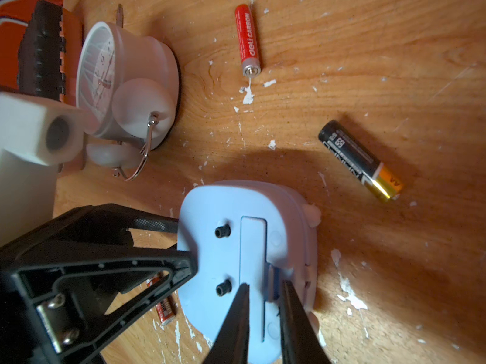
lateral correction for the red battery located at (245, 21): left
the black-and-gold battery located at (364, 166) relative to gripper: right by 4.8 cm; up by 4.7 cm; forward by 3.2 cm
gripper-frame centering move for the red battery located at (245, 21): left by 1.7 cm; up by 11.6 cm
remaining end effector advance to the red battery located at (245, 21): 11.8 cm
